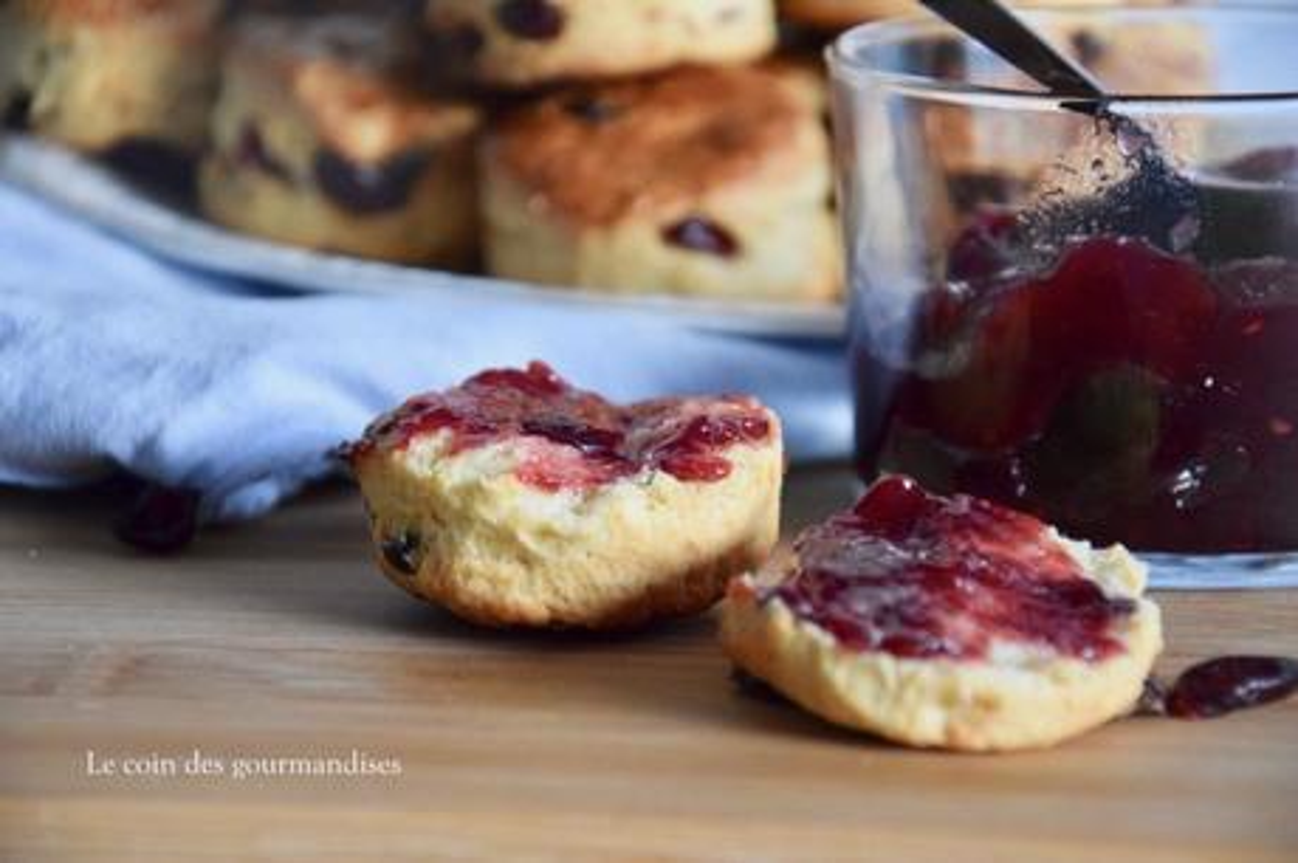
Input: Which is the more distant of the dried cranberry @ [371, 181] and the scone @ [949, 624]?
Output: The dried cranberry
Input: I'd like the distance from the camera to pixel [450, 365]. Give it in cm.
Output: ~59.7 cm
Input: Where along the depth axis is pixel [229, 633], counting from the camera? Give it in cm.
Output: ~51.0 cm
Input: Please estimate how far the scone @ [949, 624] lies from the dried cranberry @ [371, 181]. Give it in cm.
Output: ~24.2 cm
